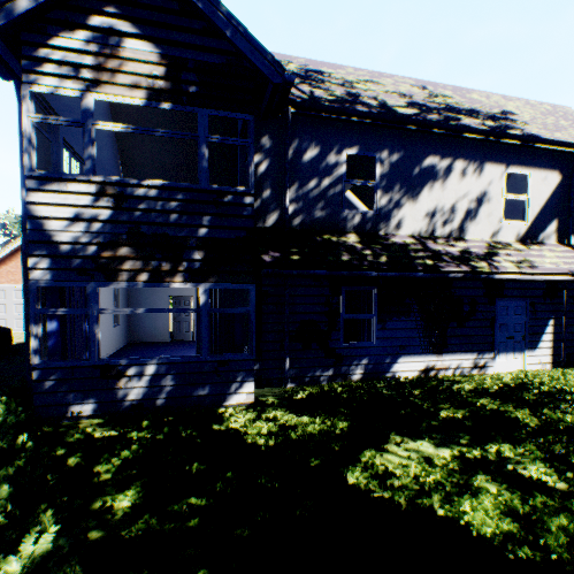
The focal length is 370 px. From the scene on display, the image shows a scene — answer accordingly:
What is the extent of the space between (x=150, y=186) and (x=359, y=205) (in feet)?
84.6

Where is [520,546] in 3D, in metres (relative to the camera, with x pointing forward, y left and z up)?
(3.62, -2.50, -2.78)

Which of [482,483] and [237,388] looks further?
[237,388]

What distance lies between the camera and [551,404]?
25.9 feet

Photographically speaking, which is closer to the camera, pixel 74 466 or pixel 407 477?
pixel 407 477

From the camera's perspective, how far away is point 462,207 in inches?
411

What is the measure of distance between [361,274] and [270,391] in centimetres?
369

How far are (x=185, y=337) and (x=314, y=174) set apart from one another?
12.1 m

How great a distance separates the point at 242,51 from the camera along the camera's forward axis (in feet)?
24.6

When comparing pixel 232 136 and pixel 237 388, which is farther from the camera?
pixel 232 136

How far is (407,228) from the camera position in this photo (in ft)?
32.9

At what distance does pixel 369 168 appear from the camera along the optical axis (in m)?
18.7

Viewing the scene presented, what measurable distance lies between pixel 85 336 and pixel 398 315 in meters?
7.52

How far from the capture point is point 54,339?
7.22 metres

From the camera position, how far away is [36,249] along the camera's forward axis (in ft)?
23.2

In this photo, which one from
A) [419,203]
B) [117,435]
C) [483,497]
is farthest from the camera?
[419,203]

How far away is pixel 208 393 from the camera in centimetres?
769

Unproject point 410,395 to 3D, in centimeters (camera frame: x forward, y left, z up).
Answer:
(812, -282, -248)

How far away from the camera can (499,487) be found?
4.76 meters

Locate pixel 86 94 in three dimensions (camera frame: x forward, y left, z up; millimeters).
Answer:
(7333, 3695, 3538)

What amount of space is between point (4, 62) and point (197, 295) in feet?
17.4

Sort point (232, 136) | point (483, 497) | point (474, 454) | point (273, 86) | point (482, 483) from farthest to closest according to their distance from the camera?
point (232, 136) → point (273, 86) → point (474, 454) → point (482, 483) → point (483, 497)

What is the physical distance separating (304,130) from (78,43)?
479 centimetres
